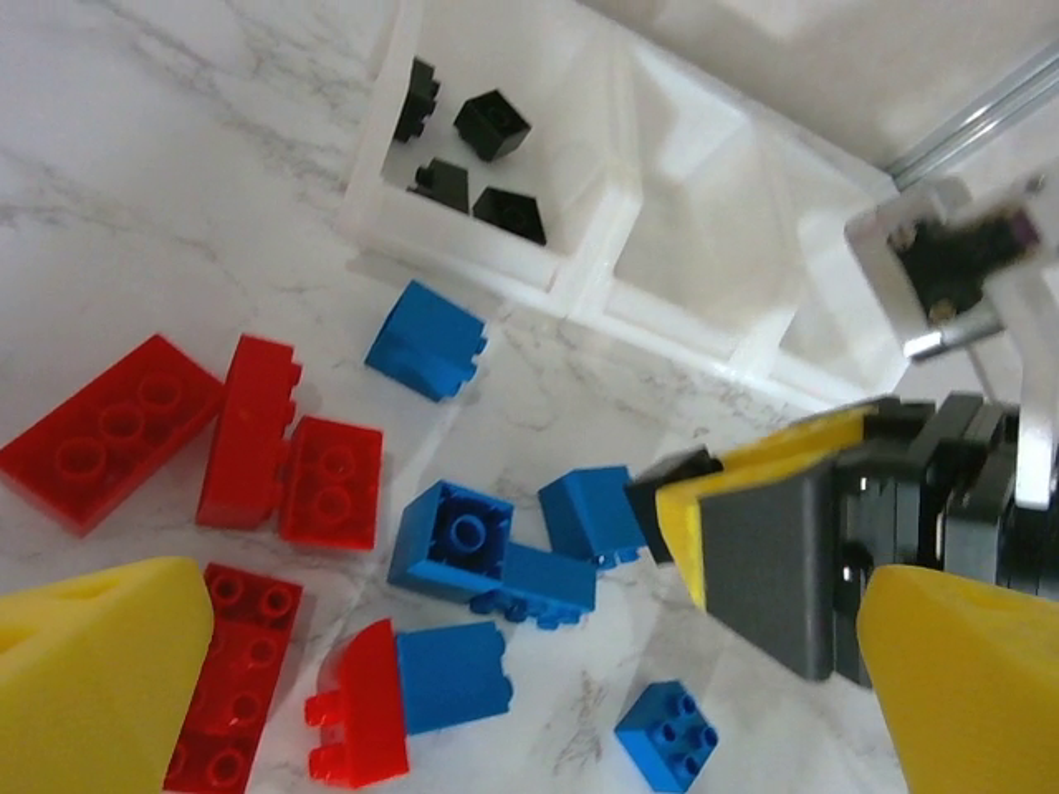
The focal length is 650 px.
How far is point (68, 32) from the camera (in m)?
0.28
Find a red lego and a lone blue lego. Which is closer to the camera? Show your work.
Red lego: at (108, 434), depth ≈ 20.6 cm
Lone blue lego: at (670, 730), depth ≈ 26.5 cm
Depths: 20.6 < 26.5
Answer: red lego
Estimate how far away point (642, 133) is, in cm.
43.2
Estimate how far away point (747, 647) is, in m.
0.34
